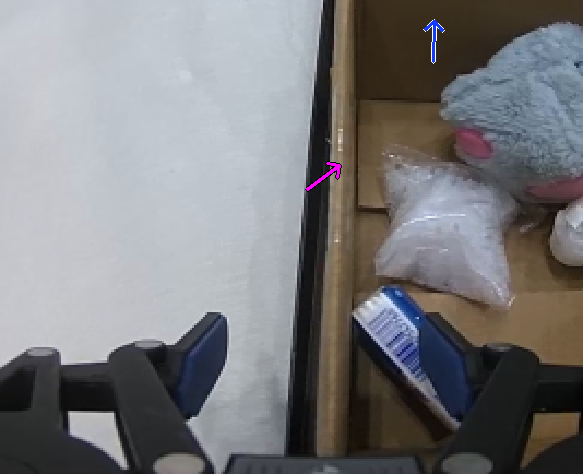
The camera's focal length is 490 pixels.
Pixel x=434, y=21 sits 0.20 m from the camera.
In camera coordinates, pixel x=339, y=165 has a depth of 0.14 m.
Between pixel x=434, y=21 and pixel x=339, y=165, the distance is 0.11 m.
